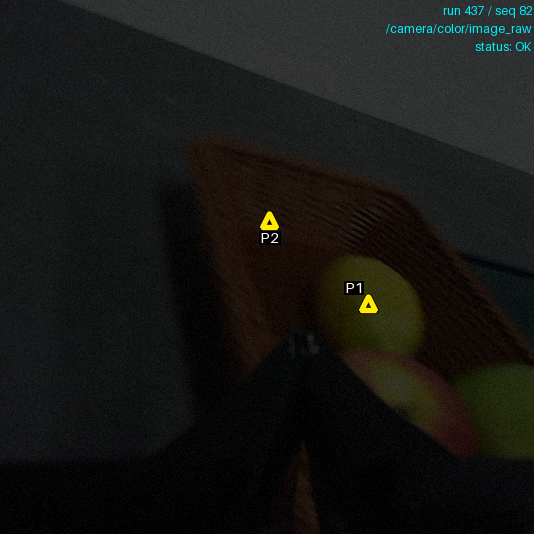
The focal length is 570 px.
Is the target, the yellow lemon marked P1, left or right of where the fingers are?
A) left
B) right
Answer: B)
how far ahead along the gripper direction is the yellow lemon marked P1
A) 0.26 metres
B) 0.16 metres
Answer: B)
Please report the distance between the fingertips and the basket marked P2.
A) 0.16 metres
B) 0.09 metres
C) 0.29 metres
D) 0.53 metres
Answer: C)
